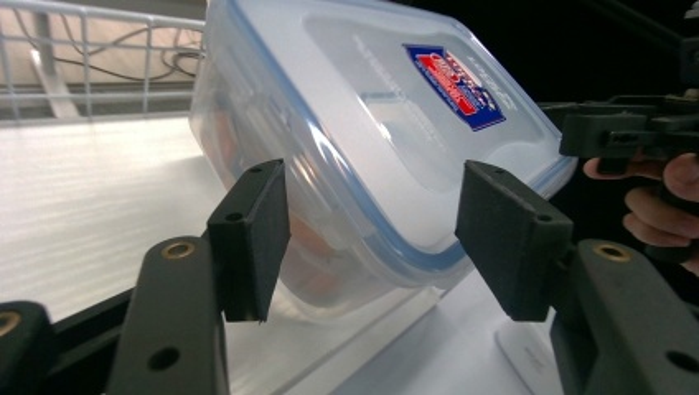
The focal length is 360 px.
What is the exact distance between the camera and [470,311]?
46.9cm

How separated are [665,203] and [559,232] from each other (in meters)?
0.228

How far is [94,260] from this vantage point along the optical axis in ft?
1.011

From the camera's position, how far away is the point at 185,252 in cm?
7.6

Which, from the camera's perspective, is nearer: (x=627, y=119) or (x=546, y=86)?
(x=627, y=119)

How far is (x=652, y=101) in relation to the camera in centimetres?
24.5

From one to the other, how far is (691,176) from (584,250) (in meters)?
0.191

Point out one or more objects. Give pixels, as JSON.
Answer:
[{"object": "container", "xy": [371, 124]}]

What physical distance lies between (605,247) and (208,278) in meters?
0.080

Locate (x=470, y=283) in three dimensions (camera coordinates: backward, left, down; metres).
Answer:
(-0.508, -0.172, 0.123)

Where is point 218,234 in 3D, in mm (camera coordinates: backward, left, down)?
(-80, 29, 8)

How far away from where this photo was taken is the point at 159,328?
5.5cm

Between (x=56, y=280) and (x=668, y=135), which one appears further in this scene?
(x=56, y=280)

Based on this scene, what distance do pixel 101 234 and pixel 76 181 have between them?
7.2cm

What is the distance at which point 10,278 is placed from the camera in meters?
0.274

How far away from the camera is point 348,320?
368 millimetres

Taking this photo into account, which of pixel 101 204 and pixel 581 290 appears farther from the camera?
pixel 101 204

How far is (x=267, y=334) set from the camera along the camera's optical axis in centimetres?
32.3
